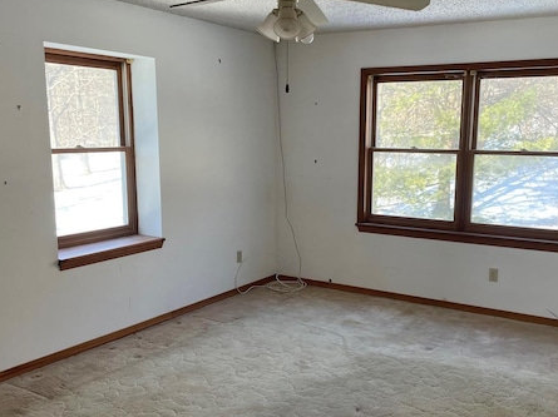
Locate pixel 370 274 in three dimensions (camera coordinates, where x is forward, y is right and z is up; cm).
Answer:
(526, 84, -61)

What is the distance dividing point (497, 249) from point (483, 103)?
3.88 feet

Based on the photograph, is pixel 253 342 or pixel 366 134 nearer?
pixel 253 342

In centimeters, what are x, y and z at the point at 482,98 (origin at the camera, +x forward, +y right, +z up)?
(459, 162, 88)

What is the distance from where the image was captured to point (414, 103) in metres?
4.93

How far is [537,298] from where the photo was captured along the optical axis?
175 inches

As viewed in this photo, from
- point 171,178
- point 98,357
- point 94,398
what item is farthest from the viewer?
point 171,178

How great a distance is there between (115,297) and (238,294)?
134cm

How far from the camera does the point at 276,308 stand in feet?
16.0

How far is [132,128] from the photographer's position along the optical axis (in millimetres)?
4520

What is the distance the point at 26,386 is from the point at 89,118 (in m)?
1.85

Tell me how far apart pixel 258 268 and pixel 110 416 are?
2.67 meters

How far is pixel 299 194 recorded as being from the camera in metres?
5.59

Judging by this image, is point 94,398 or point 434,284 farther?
point 434,284

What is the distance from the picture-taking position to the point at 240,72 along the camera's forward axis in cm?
516

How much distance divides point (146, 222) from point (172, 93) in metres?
1.02

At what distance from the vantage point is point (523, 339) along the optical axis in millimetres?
4096

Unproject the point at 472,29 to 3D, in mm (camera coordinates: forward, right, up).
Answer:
(4539, 1518, 1406)

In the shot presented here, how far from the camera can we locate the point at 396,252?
5.09 metres

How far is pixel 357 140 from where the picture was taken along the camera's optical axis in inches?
203

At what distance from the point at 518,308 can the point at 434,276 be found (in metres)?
0.73

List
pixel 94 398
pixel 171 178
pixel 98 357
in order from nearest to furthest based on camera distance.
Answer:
1. pixel 94 398
2. pixel 98 357
3. pixel 171 178

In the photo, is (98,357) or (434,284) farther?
(434,284)
